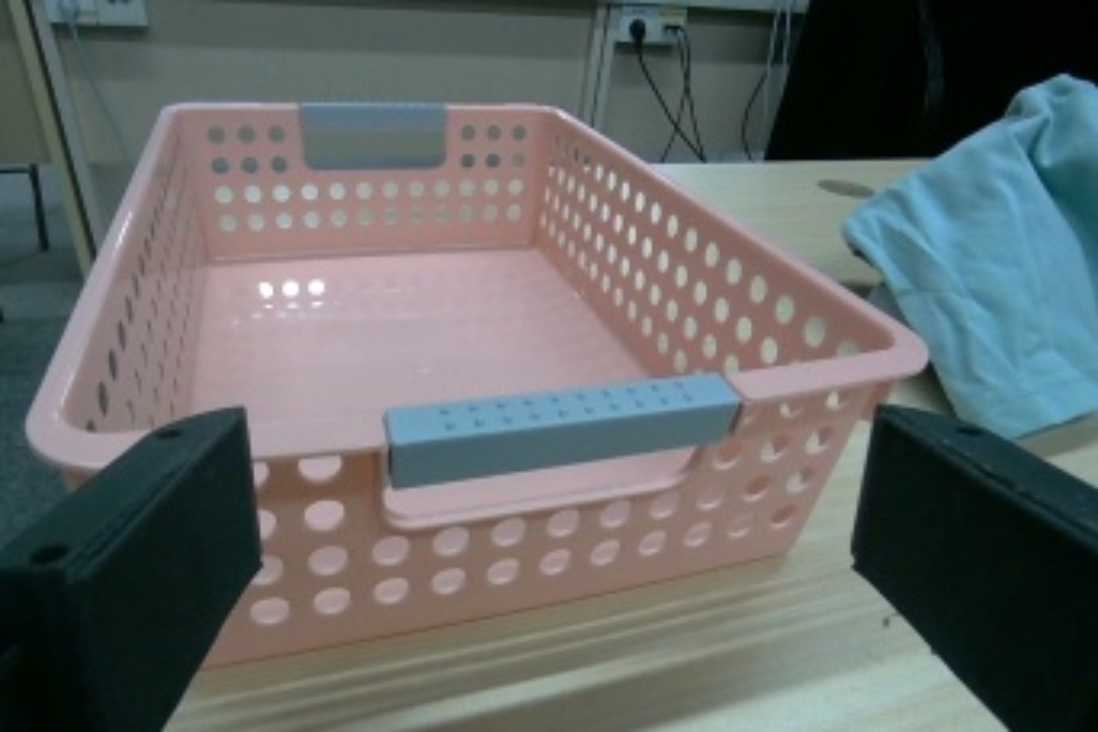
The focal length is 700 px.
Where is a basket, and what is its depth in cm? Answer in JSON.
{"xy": [367, 252], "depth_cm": 40.2}
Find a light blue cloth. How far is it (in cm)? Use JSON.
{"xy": [1019, 239], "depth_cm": 31.2}
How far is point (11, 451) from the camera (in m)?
1.159
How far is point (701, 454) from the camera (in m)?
0.177
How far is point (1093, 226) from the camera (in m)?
0.324
